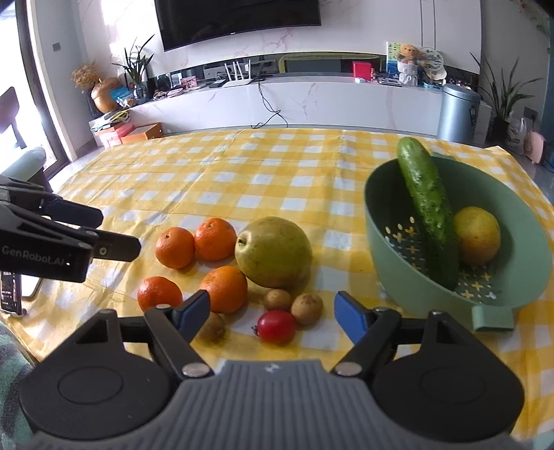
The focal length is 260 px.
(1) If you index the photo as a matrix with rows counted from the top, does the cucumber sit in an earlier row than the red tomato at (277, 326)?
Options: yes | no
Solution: yes
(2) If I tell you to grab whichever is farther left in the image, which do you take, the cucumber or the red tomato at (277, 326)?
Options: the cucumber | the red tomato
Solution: the red tomato
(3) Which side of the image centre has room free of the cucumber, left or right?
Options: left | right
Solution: left
